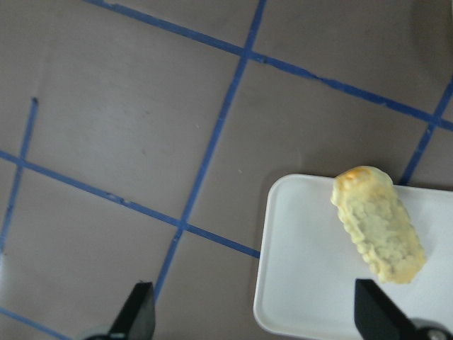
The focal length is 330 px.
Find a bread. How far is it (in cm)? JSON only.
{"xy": [373, 215], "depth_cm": 36.3}
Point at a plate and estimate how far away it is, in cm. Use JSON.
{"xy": [312, 263], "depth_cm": 43.1}
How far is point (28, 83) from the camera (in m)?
0.436
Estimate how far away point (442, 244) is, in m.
0.407
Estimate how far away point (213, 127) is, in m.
0.417
